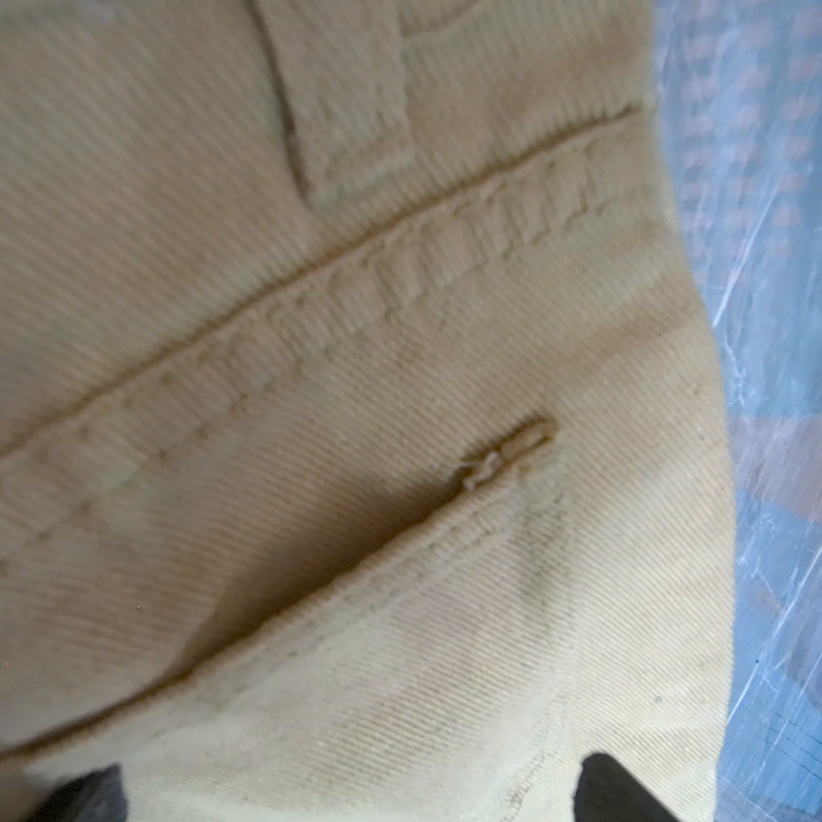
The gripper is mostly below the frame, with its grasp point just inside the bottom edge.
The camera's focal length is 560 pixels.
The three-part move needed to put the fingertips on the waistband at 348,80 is 0.1 centimeters left, 9.7 centimeters up and 2.3 centimeters forward.
